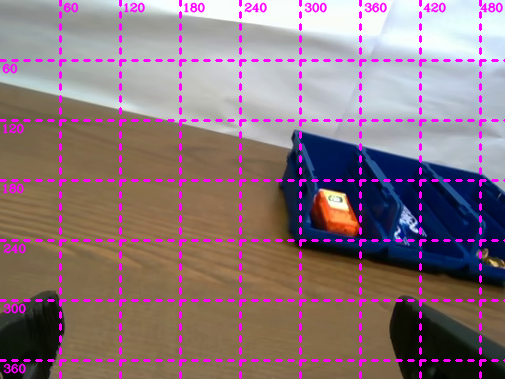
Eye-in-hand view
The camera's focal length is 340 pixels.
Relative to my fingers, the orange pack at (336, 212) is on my right.
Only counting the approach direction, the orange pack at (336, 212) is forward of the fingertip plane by 0.275 m.
